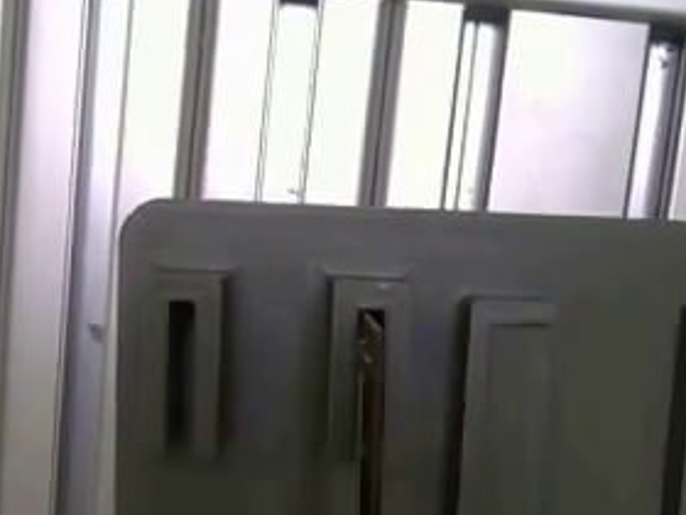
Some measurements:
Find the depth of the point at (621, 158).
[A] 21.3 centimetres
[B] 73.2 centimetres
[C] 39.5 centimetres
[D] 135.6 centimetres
A

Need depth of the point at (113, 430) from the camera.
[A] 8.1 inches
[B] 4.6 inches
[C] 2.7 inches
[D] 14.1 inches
A

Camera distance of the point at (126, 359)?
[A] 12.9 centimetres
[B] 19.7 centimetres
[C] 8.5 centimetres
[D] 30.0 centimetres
B

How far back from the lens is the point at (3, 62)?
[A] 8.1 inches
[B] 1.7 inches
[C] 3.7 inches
A

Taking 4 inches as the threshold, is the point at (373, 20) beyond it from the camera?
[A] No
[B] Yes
B

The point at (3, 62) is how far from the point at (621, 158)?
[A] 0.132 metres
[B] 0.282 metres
A

